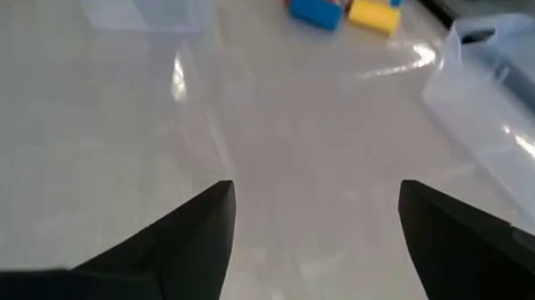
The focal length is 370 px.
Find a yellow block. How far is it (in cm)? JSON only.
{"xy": [373, 14], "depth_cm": 46.5}
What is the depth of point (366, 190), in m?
0.303
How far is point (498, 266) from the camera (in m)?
0.065
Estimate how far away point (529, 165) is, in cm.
36.6
